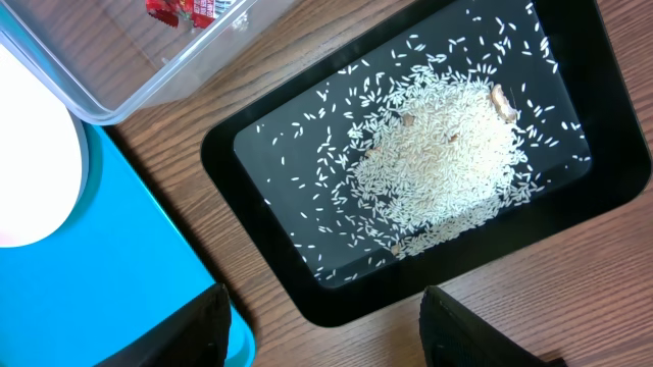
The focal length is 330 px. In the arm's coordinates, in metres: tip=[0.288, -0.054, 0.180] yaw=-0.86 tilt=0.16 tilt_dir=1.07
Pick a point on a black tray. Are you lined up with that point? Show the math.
Black tray: at (597, 184)
Where the gripper would land: (337, 161)
Gap right in the picture ~ 0.204 m
Gap up in the picture ~ -0.012 m
Picture right, in the arm's axes = (cos(yaw), sin(yaw)) = (cos(-0.86), sin(-0.86)) = (0.652, -0.758)
Picture up, in the arm's axes = (-sin(yaw), cos(yaw)) = (0.758, 0.652)
Move = gap right * picture right + gap up * picture up = 0.204 * (0.652, -0.758) + (-0.012) * (0.758, 0.652) = (0.124, -0.162) m
Target = tip + move = (0.288, -0.054) + (0.124, -0.162) = (0.412, -0.216) m
Length of the move = sqrt(0.124**2 + (-0.162)**2) = 0.204 m
Lined up (within 0.02 m)? 0.204 >= 0.02, so no
